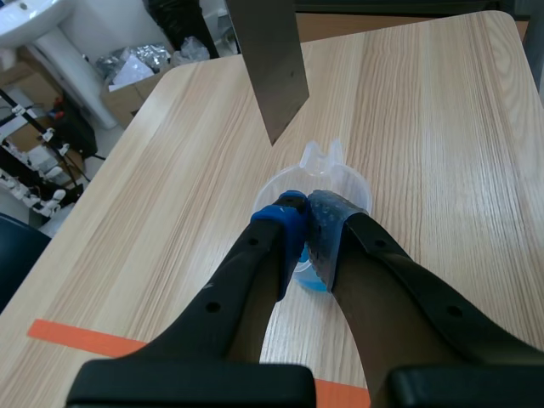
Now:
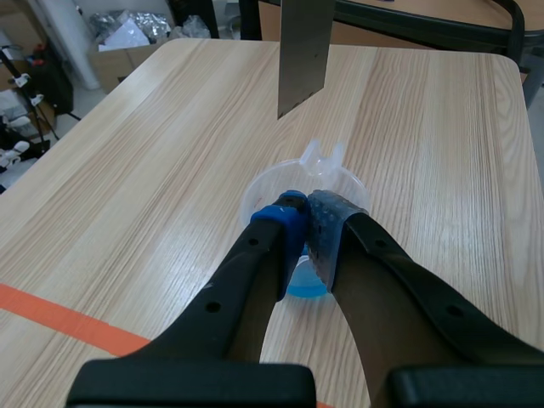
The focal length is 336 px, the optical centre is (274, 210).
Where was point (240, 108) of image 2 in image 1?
[243, 121]
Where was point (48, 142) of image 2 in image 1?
[81, 186]
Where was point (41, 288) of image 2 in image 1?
[95, 322]
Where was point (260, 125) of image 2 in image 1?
[264, 134]
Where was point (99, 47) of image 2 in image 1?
[109, 87]
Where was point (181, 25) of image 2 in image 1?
[179, 49]
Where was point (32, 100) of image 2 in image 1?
[60, 151]
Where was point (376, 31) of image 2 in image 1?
[363, 14]
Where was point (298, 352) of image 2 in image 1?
[332, 343]
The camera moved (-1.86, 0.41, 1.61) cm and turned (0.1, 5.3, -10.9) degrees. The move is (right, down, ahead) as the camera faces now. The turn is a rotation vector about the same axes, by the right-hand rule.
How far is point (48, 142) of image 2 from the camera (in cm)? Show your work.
Same point in image 1: (81, 186)
Lens distortion: small
With the camera's turn undone = (81, 186) rotated by (-0.1, -5.3, 10.9) degrees = (46, 144)
Shift in x = 46 − 48 = -2 px, too small to triangulate
Depth by eye ≈ 171.0 cm
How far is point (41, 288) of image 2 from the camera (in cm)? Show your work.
Same point in image 1: (95, 322)
Lens distortion: small
With the camera's turn undone = (95, 322) rotated by (-0.1, -5.3, 10.9) degrees = (33, 288)
Shift in x = 33 − 41 = -8 px, too small to triangulate
Depth by eye ≈ 32.2 cm
